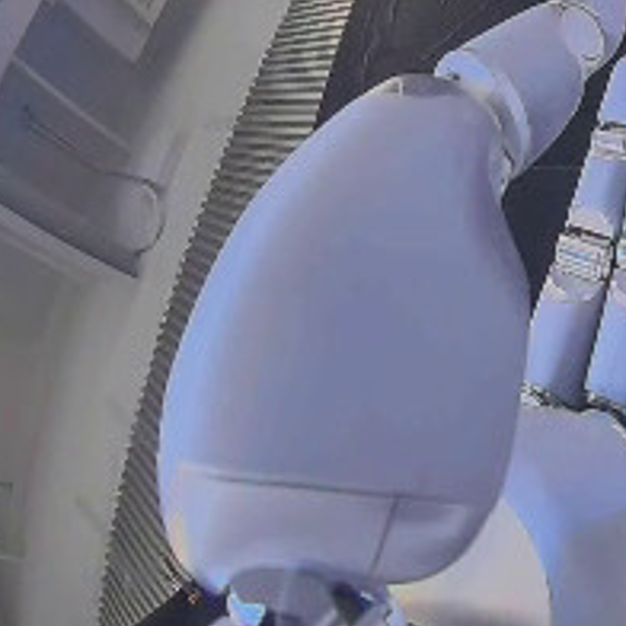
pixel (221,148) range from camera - 1.47 meters
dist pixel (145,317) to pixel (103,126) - 0.70 meters
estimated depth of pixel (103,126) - 1.73 meters
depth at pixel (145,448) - 1.38 meters
